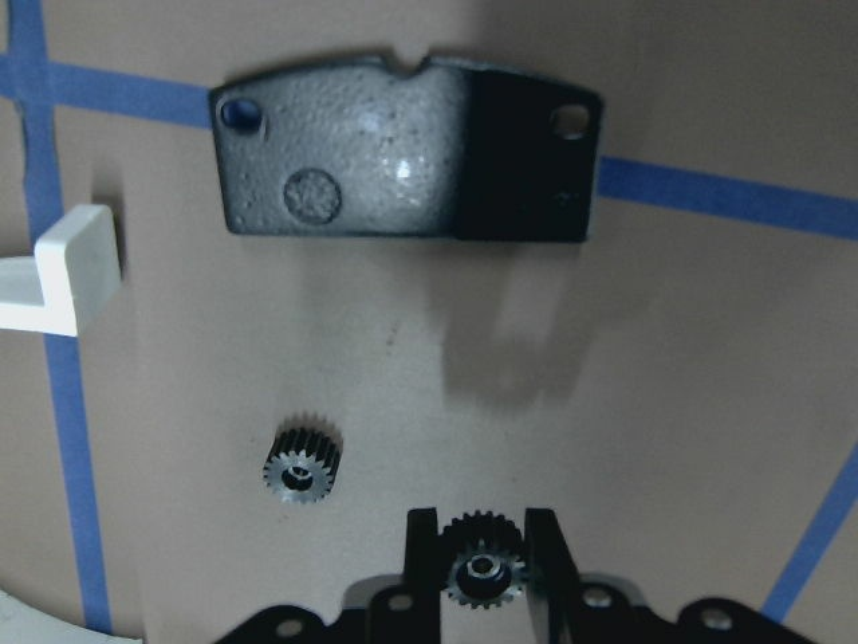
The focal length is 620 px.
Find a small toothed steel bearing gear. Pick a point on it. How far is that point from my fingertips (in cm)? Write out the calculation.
Where the fingertips would meet: pixel (480, 547), depth ≈ 16.0 cm
Small toothed steel bearing gear: pixel (299, 472), depth ≈ 19.1 cm
Forward = object depth − fingertip depth = 19.1 − 16.0 = 3.1 cm
Right of the fingertips ≈ -5.3 cm
Down from the fingertips ≈ -1.2 cm
Straight-line distance = √(forward² + right² + down²) = √(3.1² + (-5.3)² + (-1.2)²) = 6.3 cm
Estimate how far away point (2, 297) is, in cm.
15.2
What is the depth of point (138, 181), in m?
0.16
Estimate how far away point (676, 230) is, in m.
0.16
